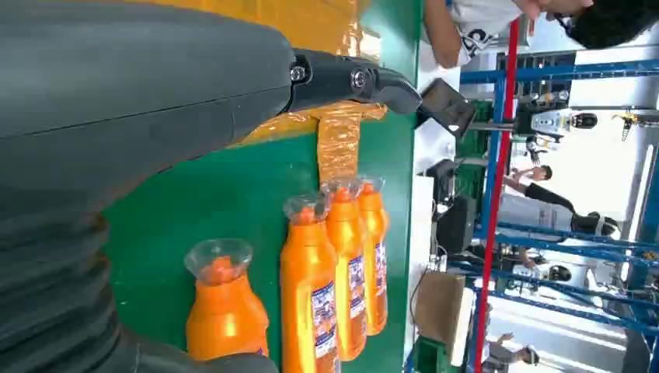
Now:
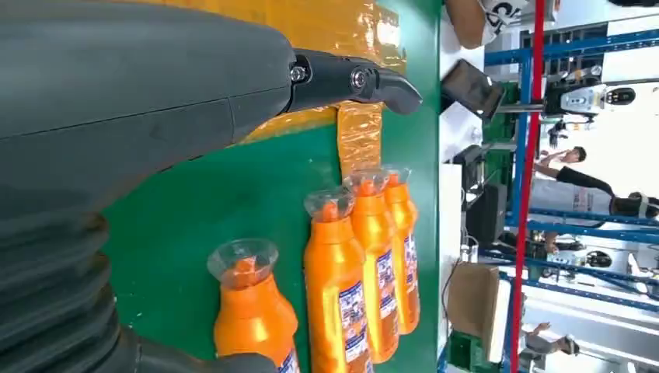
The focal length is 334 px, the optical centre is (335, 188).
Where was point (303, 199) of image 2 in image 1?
[282, 203]
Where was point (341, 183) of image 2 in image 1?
[319, 189]
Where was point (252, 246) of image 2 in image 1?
[229, 245]
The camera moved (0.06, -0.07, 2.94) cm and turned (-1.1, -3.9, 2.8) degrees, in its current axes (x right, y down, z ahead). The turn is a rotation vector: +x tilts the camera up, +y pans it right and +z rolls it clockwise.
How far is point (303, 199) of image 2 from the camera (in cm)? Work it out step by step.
Match in image 1: (282, 203)
Lens distortion: small
Corrected for the turn = (282, 203) rotated by (1.1, 3.9, -2.8) degrees = (306, 198)
Shift in x = 306 - 303 = 3 px, too small to triangulate
Estimated depth ~ 41.3 cm
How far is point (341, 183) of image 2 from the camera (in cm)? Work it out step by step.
Match in image 1: (319, 189)
Lens distortion: small
Corrected for the turn = (319, 189) rotated by (1.1, 3.9, -2.8) degrees = (342, 183)
Shift in x = 342 - 341 = 1 px, too small to triangulate
Estimated depth ~ 48.4 cm
